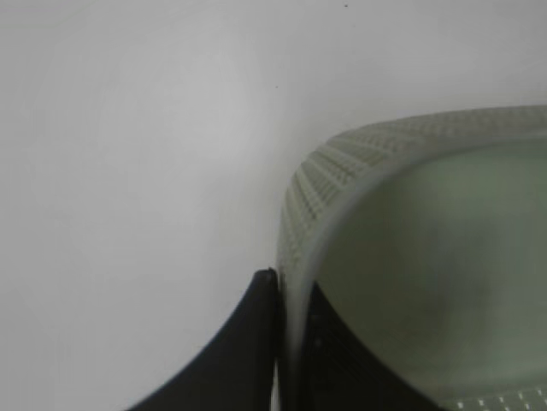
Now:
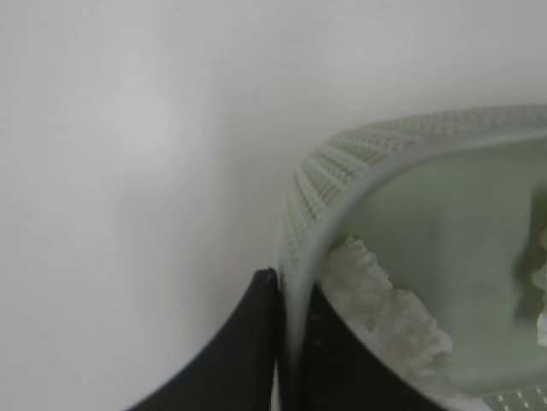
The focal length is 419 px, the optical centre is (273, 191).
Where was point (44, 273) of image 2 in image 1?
[77, 318]
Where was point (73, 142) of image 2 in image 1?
[104, 221]
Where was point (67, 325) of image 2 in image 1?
[91, 359]
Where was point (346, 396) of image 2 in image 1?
on the gripper
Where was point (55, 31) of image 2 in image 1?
[97, 141]
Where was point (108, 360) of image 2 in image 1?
[122, 390]
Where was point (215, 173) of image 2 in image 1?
[213, 248]
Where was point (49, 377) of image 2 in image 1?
[76, 398]
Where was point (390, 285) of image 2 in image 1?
hidden
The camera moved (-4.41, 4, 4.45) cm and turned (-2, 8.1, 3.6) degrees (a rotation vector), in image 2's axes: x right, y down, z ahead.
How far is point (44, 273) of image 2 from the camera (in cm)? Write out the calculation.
Same point in image 1: (77, 318)
Lens distortion: small
Without the rotation = (77, 318) rotated by (2, -8.1, -3.6) degrees = (11, 326)
Disparity in y = 326 - 273 = 53 px
Pixels from centre = 326 - 191 = 135 px
Depth = (focal length * move down - pixels from centre * move ahead) / disparity = (419 * 4 - 135 * 4.45) / 53 = (1676 - 600.75) / 53 = 1075.25 / 53 = 20.3 cm
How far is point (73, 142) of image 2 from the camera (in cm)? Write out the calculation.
Same point in image 1: (104, 221)
Lens distortion: small
Without the rotation = (104, 221) rotated by (2, -8.1, -3.6) degrees = (33, 221)
Disparity in y = 221 - 142 = 79 px
Pixels from centre = 221 - 191 = 30 px
Depth = (focal length * move down - pixels from centre * move ahead) / disparity = (419 * 4 - 30 * 4.45) / 79 = (1676 - 133.5) / 79 = 1542.5 / 79 = 19.5 cm
